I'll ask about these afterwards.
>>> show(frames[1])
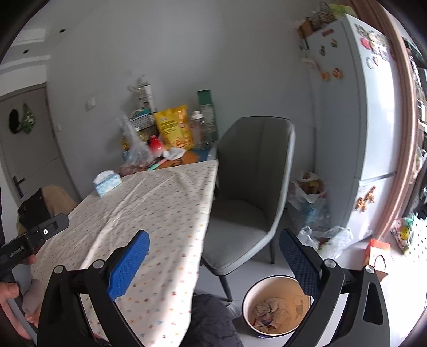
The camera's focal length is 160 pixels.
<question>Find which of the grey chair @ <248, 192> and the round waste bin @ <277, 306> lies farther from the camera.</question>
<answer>The grey chair is the more distant one.</answer>
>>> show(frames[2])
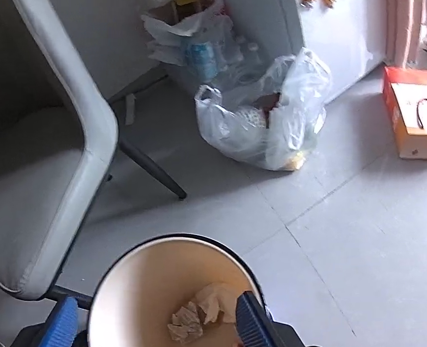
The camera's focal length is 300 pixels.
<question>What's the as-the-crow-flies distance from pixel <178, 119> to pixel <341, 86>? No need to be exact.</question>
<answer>Close to 581 mm.</answer>
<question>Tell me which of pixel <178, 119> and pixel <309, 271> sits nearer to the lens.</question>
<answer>The closer one is pixel <309, 271>.</answer>
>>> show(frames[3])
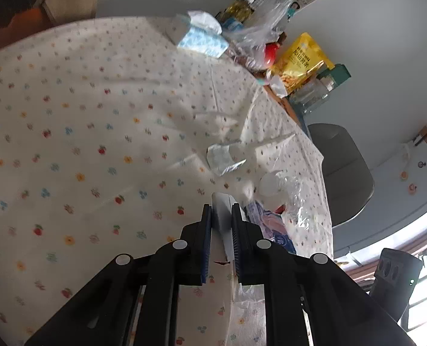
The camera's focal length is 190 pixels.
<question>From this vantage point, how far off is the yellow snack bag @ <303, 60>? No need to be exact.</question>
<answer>Roughly 607 mm from the viewpoint.</answer>
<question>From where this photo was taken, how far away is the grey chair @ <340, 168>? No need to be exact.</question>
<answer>I'd estimate 731 mm.</answer>
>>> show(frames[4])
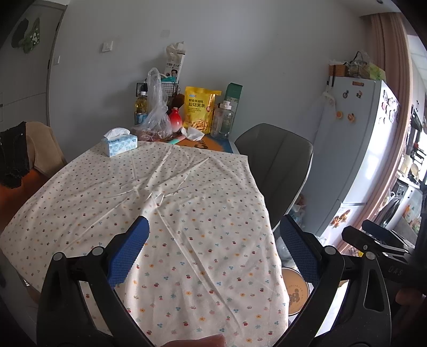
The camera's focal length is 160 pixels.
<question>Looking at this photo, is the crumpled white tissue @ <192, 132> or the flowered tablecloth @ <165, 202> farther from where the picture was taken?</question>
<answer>Probably the crumpled white tissue.</answer>
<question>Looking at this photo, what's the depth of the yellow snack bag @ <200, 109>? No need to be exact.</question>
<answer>It's about 903 mm away.</answer>
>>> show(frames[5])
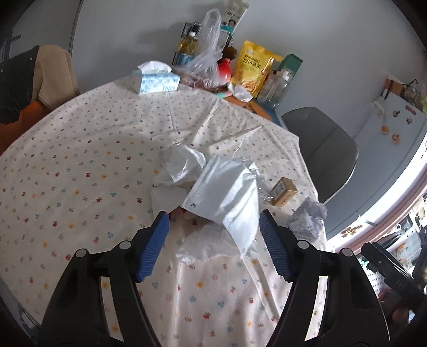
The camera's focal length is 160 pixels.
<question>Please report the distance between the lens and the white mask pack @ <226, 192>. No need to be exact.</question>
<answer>Estimated at 170 mm.</answer>
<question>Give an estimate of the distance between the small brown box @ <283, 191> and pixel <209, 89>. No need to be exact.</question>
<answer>Around 516 mm, point to point.</answer>
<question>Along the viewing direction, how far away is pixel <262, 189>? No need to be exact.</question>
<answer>289 mm or so.</answer>
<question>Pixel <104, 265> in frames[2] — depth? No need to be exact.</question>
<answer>855 mm from the camera.</answer>
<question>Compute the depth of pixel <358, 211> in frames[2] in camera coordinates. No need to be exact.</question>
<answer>Pixel <358, 211> in frames[2] sits about 741 mm away.</answer>
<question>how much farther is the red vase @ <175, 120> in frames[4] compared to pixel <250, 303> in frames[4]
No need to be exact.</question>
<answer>667 mm, approximately.</answer>
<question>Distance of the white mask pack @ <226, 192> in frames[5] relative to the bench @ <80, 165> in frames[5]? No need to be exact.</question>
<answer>Estimated: 219 mm.</answer>
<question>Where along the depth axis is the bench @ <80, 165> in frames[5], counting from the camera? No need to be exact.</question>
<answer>188 mm from the camera.</answer>
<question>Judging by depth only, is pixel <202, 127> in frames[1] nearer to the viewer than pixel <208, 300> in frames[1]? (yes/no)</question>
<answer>no</answer>
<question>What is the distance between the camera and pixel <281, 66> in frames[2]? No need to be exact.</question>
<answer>707 mm, roughly.</answer>
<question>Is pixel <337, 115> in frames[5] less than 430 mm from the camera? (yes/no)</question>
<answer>no</answer>
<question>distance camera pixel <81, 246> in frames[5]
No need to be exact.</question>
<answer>That's 123 mm.</answer>
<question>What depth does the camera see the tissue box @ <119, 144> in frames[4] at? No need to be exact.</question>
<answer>Roughly 556 mm from the viewpoint.</answer>
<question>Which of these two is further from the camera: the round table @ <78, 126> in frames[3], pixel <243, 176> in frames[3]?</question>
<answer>Pixel <243, 176> in frames[3] is the more distant one.</answer>
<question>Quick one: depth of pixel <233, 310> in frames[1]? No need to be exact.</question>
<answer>It's about 730 mm away.</answer>
